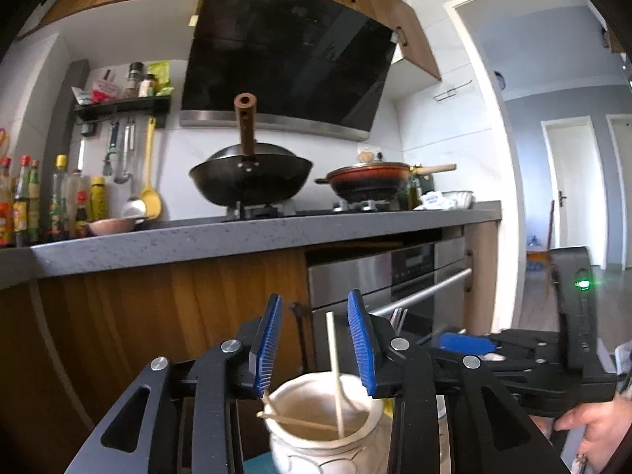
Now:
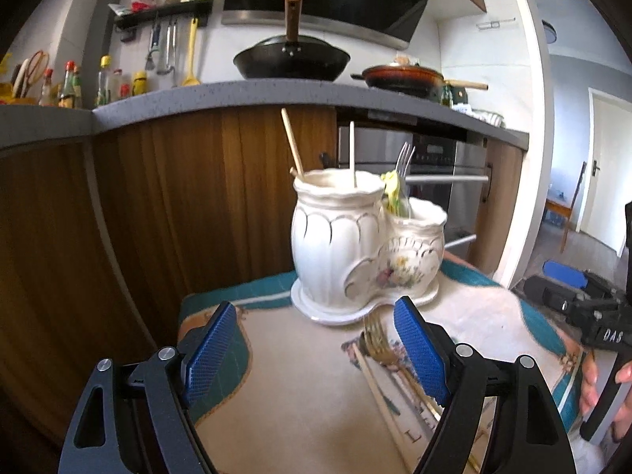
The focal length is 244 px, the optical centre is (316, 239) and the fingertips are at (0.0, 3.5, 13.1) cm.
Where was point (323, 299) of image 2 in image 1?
out of view
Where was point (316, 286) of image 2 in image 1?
out of view
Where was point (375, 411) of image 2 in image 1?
out of view
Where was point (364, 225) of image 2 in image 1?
[360, 459]
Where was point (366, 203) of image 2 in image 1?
[361, 441]
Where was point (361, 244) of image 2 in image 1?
[359, 473]
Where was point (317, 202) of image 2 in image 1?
[300, 450]
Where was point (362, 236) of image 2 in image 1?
[359, 468]
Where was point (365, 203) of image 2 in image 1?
[359, 443]
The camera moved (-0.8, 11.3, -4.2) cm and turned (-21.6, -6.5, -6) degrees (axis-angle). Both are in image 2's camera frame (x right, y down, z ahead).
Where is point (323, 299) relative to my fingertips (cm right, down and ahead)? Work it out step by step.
Same point in image 1: out of view, so can't triangulate
Depth by eye ≈ 23.6 cm
Right of the camera = (x - centre x) · depth / focal length = (323 - 316) · 23.6 / 244 = 0.7 cm
Down from the camera = (y - centre y) · depth / focal length = (299 - 239) · 23.6 / 244 = 5.8 cm
From the fingertips = (right, down, depth) - fingertips = (0.7, 5.8, 23.6) - (0.0, 3.5, 13.1) = (0.7, 2.3, 10.5) cm
Between the fingers? no
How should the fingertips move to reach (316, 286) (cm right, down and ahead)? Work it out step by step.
Same point in image 1: out of view, so can't triangulate
Depth by eye ≈ 22.9 cm
Right of the camera = (x - centre x) · depth / focal length = (316 - 316) · 22.9 / 244 = 0.0 cm
Down from the camera = (y - centre y) · depth / focal length = (286 - 239) · 22.9 / 244 = 4.4 cm
From the fingertips = (right, down, depth) - fingertips = (0.0, 4.4, 22.9) - (0.0, 3.5, 13.1) = (0.0, 0.9, 9.8) cm
Between the fingers? no
